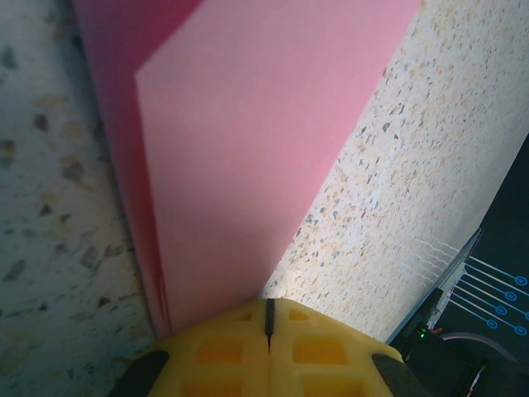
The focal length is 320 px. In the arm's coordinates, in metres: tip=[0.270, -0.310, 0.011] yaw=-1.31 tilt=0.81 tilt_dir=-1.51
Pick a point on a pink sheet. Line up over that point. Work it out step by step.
Pink sheet: at (240, 99)
Where the gripper would land: (260, 309)
Error right in the image: about -0.006 m
Error up in the image: about 0.065 m
Image right, in the arm's axes = (cos(yaw), sin(yaw)) = (cos(-1.31), sin(-1.31)) = (0.258, -0.966)
Image up, in the arm's axes = (-sin(yaw), cos(yaw)) = (0.966, 0.258)
Move = error right * image right + error up * image up = -0.006 * (0.258, -0.966) + 0.065 * (0.966, 0.258) = (0.061, 0.023) m
New position = tip + move = (0.270, -0.310) + (0.061, 0.023) = (0.331, -0.287) m
Length of the move = sqrt(0.061^2 + 0.023^2) = 0.065 m
Lined up before the move (within 0.02 m)? 0.065 >= 0.02, so no
